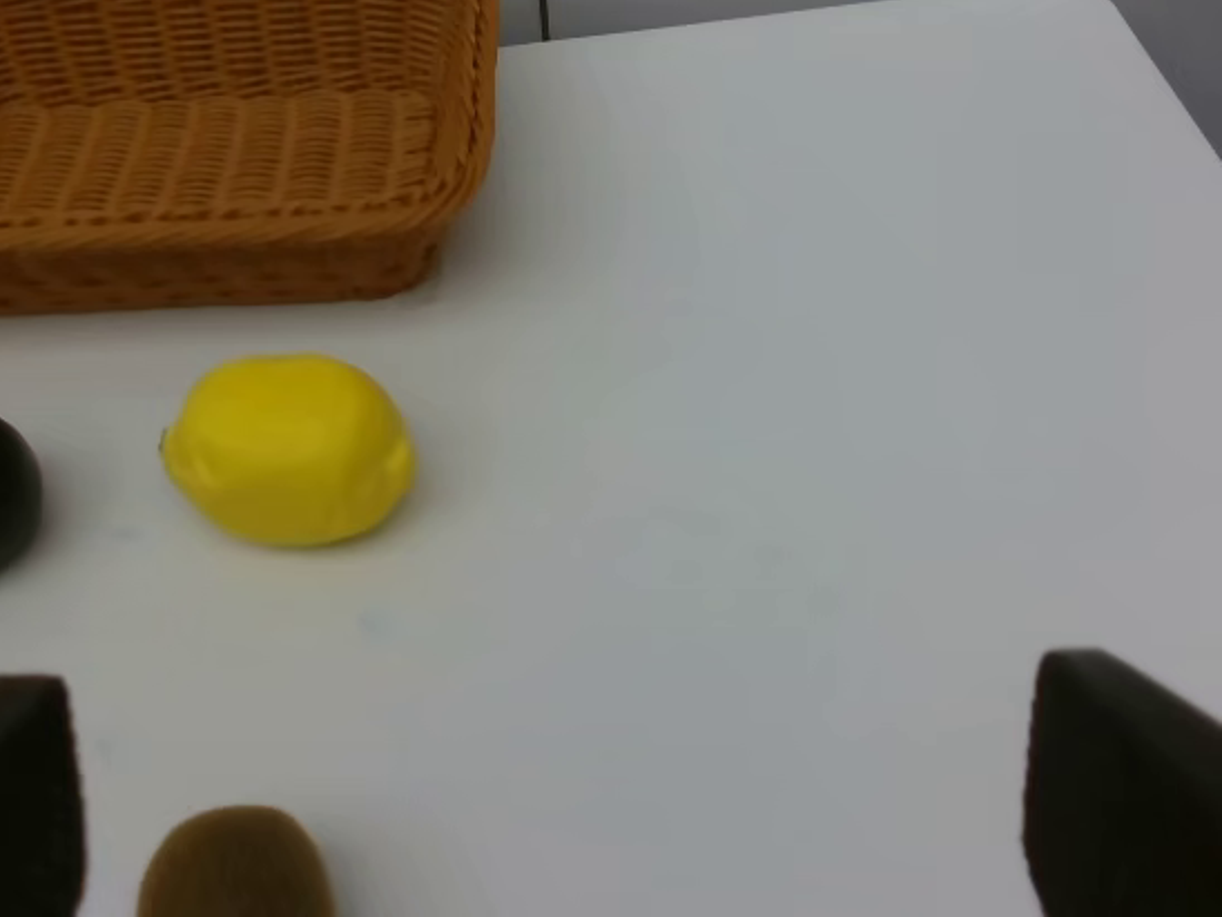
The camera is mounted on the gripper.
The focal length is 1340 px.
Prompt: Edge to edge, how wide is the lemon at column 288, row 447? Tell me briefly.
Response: Somewhere near 0.084m.

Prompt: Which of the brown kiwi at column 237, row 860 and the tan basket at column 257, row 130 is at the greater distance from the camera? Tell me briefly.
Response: The tan basket.

